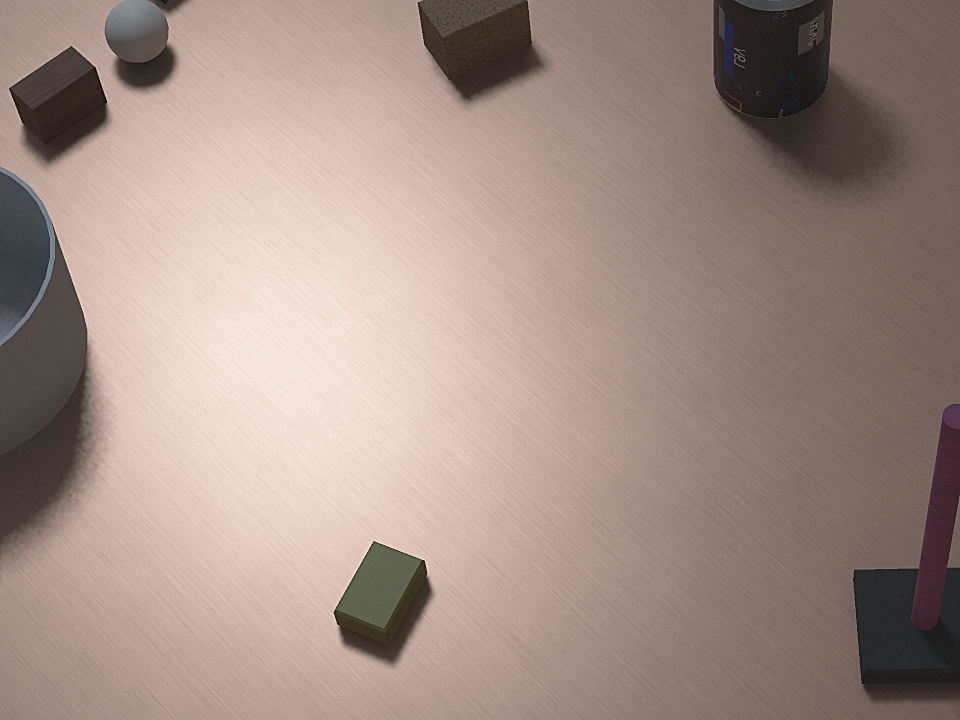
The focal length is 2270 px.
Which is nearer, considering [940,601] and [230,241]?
[940,601]

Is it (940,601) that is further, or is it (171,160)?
(171,160)

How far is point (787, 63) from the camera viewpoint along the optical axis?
141.4 centimetres

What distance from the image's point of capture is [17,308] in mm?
1423

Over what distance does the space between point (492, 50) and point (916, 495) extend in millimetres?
424

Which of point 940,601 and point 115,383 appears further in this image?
point 115,383

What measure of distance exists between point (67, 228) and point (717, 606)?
496mm

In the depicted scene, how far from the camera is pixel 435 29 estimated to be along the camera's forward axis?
1477 mm

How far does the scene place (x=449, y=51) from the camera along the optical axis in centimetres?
148.2

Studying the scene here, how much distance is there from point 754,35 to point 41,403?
48.9cm

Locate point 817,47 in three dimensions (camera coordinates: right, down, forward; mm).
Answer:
(211, -195, 1417)

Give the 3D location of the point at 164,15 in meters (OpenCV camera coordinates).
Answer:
(-0.212, -0.232, 1.523)

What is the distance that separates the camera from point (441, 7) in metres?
1.484

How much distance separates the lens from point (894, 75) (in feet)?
4.837

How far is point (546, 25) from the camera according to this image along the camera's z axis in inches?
60.01

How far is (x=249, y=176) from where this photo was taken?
4.831 ft

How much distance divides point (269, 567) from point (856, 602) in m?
0.334
